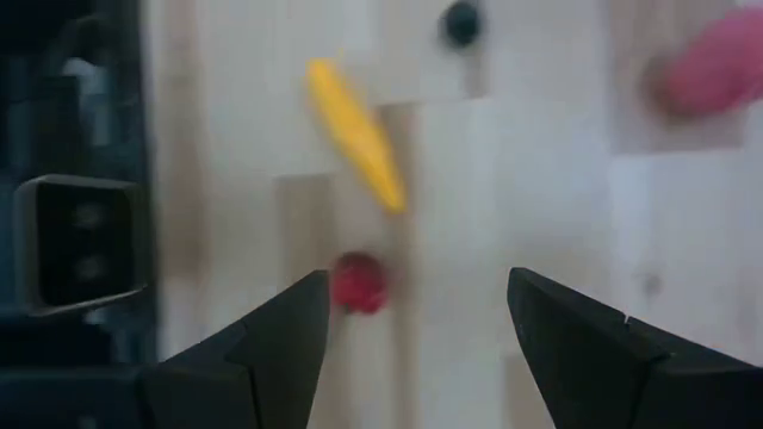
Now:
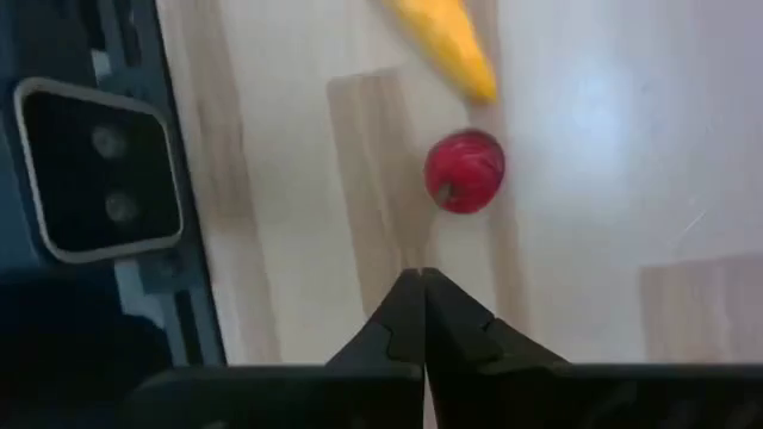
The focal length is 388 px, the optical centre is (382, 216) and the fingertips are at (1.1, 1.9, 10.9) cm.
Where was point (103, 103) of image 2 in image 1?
[91, 185]
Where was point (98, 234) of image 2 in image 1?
[77, 289]
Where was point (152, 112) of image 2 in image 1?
[126, 187]
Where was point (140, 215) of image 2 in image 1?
[109, 272]
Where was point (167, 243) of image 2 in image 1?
[127, 294]
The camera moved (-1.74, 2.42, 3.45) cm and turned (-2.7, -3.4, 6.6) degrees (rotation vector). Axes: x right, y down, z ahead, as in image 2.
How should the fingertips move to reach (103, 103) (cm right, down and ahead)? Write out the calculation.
Same point in image 1: (91, 185)
Lens distortion: small
With the camera's turn undone = (91, 185) rotated by (2.7, 3.4, -6.6) degrees = (122, 199)
Disparity in y = 199 - 103 = 96 px
Pixels from centre = 199 - 216 = -17 px
Depth = (focal length · move down - pixels from centre · move ahead) / disparity = (388 · 2.42 - (-17) · 3.45) / 96 = (938.96 - (-58.65)) / 96 = 997.61 / 96 = 10.4 cm
Right of the camera = (x - centre x) · depth / focal length = (103 - 382) · 10.4 / 388 = -7.5 cm
Down from the camera = (y - centre y) · depth / focal length = (103 - 216) · 10.4 / 388 = -3.0 cm
Offset = (right, down, depth) - fingertips = (-7.5, -3.0, 10.4) - (1.1, 1.9, 10.9) = (-8.6, -4.9, -0.5) cm
Between the fingers? no
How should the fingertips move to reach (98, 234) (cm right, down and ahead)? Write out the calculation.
Same point in image 1: (77, 289)
Lens distortion: small
With the camera's turn undone = (77, 289) rotated by (2.7, 3.4, -6.6) degrees = (124, 299)
Disparity in y = 299 - 234 = 65 px
Pixels from centre = 299 - 216 = 83 px
Depth = (focal length · move down - pixels from centre · move ahead) / disparity = (388 · 2.42 - 83 · 3.45) / 65 = (938.96 - 286.35) / 65 = 652.61 / 65 = 10.0 cm
Right of the camera = (x - centre x) · depth / focal length = (98 - 382) · 10.0 / 388 = -7.3 cm
Down from the camera = (y - centre y) · depth / focal length = (234 - 216) · 10.0 / 388 = 0.5 cm
Offset = (right, down, depth) - fingertips = (-7.3, 0.5, 10.0) - (1.1, 1.9, 10.9) = (-8.4, -1.4, -0.9) cm
Between the fingers? no
